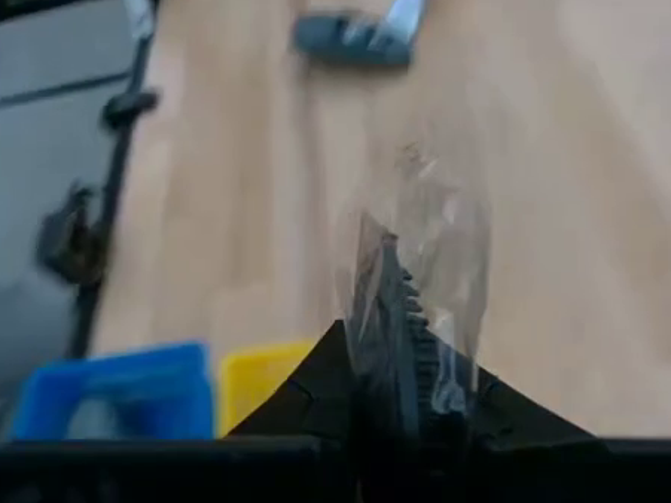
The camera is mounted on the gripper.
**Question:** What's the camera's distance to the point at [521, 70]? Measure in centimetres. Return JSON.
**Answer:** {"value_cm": 42.4}

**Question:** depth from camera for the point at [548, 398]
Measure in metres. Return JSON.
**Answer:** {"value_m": 0.280}

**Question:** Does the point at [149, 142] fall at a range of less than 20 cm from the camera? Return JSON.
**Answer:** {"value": false}

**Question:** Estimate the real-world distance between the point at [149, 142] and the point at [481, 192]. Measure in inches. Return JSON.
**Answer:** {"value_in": 12.2}

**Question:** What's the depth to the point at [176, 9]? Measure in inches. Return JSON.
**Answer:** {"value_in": 22.8}

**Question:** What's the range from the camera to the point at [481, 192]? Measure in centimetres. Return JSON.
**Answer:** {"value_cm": 36.4}

